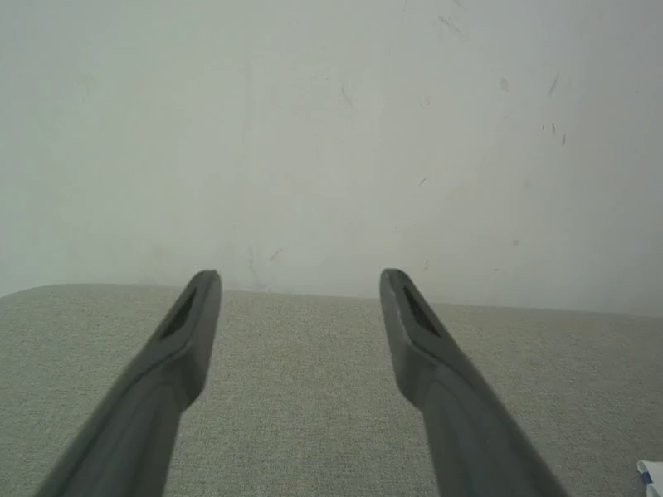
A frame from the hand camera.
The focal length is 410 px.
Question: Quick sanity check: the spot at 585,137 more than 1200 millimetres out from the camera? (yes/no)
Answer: no

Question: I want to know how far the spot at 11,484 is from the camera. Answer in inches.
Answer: ~9.5 inches

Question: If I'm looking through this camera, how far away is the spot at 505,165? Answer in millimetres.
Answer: ~564 millimetres

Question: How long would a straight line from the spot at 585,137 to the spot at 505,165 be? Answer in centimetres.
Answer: ~10.9 centimetres

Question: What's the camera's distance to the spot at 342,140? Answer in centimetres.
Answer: ~54.6 centimetres

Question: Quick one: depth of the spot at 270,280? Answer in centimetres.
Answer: ~63.5 centimetres

